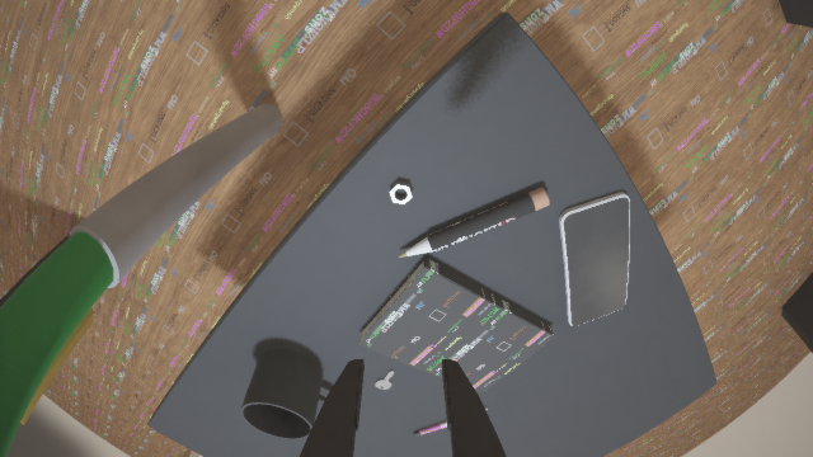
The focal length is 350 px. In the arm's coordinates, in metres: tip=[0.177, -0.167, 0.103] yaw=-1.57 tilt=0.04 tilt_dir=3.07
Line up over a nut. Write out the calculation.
Nut: at (403, 198)
Going straight down, the gripper lands at: (403, 189)
Offset right in the picture ≈ 0.000 m
Offset up in the picture ≈ -0.005 m
Picture right, in the arm's axes = (cos(yaw), sin(yaw)) = (cos(-1.57), sin(-1.57)) = (0.001, -1.000)
Picture up, in the arm's axes = (-sin(yaw), cos(yaw)) = (1.000, 0.001)
Move = offset right × picture right + offset up × picture up = 0.000 × (0.001, -1.000) + (-0.005) × (1.000, 0.001) = (-0.005, 0.000) m
Target = tip + move = (0.177, -0.167) + (-0.005, 0.000) = (0.172, -0.167) m
Distance to move = √((-0.005)² + 0.000²) = 0.005 m
Lined up already (within 0.02 m)? 0.005 < 0.02, so yes
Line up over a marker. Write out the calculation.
Marker: at (480, 222)
Going straight down, the gripper lands at: (403, 189)
Offset right in the picture ≈ 0.063 m
Offset up in the picture ≈ -0.022 m
Picture right, in the arm's axes = (cos(yaw), sin(yaw)) = (cos(-1.57), sin(-1.57)) = (0.001, -1.000)
Picture up, in the arm's axes = (-sin(yaw), cos(yaw)) = (1.000, 0.001)
Move = offset right × picture right + offset up × picture up = 0.063 × (0.001, -1.000) + (-0.022) × (1.000, 0.001) = (-0.022, -0.063) m
Target = tip + move = (0.177, -0.167) + (-0.022, -0.063) = (0.155, -0.230) m
Distance to move = √((-0.022)² + (-0.063)²) = 0.067 m
Lined up already (within 0.02 m)? 0.067 ≥ 0.02, so no
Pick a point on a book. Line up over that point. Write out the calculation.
Book: at (452, 326)
Going straight down, the gripper lands at: (403, 189)
Offset right in the picture ≈ 0.050 m
Offset up in the picture ≈ -0.142 m
Picture right, in the arm's axes = (cos(yaw), sin(yaw)) = (cos(-1.57), sin(-1.57)) = (0.001, -1.000)
Picture up, in the arm's axes = (-sin(yaw), cos(yaw)) = (1.000, 0.001)
Move = offset right × picture right + offset up × picture up = 0.050 × (0.001, -1.000) + (-0.142) × (1.000, 0.001) = (-0.142, -0.050) m
Target = tip + move = (0.177, -0.167) + (-0.142, -0.050) = (0.035, -0.217) m
Distance to move = √((-0.142)² + (-0.050)²) = 0.151 m
Lined up already (within 0.02 m)? 0.151 ≥ 0.02, so no
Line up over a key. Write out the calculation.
Key: at (385, 381)
Going straight down, the gripper lands at: (403, 189)
Offset right in the picture ≈ -0.023 m
Offset up in the picture ≈ -0.255 m
Picture right, in the arm's axes = (cos(yaw), sin(yaw)) = (cos(-1.57), sin(-1.57)) = (0.001, -1.000)
Picture up, in the arm's axes = (-sin(yaw), cos(yaw)) = (1.000, 0.001)
Move = offset right × picture right + offset up × picture up = -0.023 × (0.001, -1.000) + (-0.255) × (1.000, 0.001) = (-0.255, 0.023) m
Target = tip + move = (0.177, -0.167) + (-0.255, 0.023) = (-0.078, -0.144) m
Distance to move = √((-0.255)² + 0.023²) = 0.256 m
Lined up already (within 0.02 m)? 0.256 ≥ 0.02, so no
